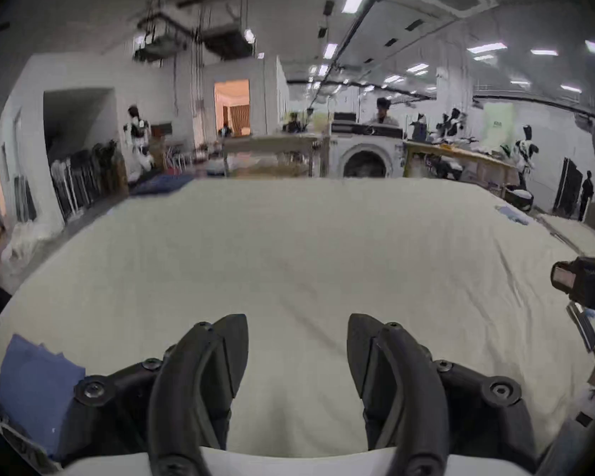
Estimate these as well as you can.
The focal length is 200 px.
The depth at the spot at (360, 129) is one hundred twenty-eight centimetres.
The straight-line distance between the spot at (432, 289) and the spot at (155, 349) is forty-six centimetres.
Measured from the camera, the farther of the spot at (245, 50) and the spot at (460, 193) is the spot at (245, 50).
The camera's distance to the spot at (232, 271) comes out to thirty-seven centimetres.
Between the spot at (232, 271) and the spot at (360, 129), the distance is one hundred thirty-eight centimetres.
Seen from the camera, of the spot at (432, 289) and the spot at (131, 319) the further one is the spot at (432, 289).
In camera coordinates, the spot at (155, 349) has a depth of twenty-one centimetres.
